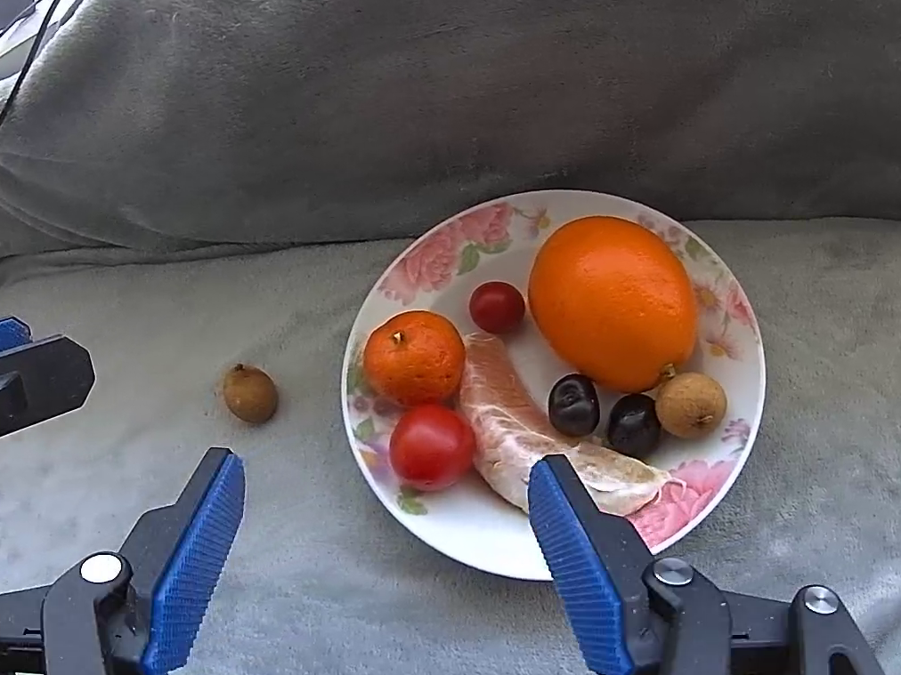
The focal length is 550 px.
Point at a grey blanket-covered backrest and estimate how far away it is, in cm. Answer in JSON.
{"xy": [692, 30], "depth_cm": 17.0}
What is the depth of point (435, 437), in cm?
19.4
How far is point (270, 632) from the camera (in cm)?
21.1
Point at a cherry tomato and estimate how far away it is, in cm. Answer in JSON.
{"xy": [430, 444], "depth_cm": 19.4}
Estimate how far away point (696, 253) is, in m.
0.217
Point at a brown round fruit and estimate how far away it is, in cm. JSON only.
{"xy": [247, 391], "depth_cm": 26.1}
